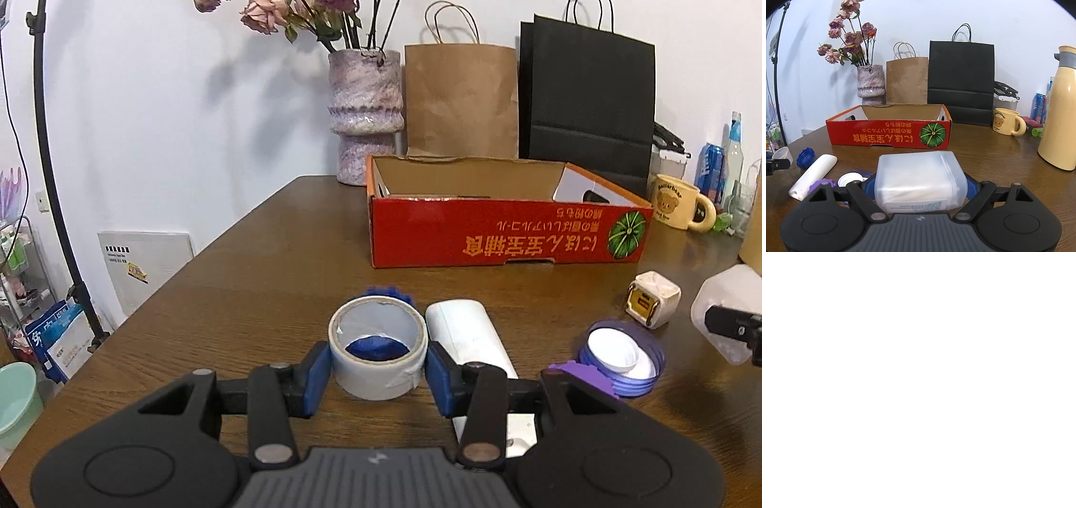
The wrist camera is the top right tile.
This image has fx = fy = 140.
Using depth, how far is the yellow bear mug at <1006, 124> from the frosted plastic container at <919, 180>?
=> Roughly 436 mm.
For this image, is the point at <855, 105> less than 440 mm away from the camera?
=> no
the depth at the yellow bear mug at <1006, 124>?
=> 421 mm or so.
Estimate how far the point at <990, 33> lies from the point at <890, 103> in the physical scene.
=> Around 584 mm, point to point.
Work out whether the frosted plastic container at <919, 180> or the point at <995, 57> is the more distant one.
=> The point at <995, 57> sits farther back.
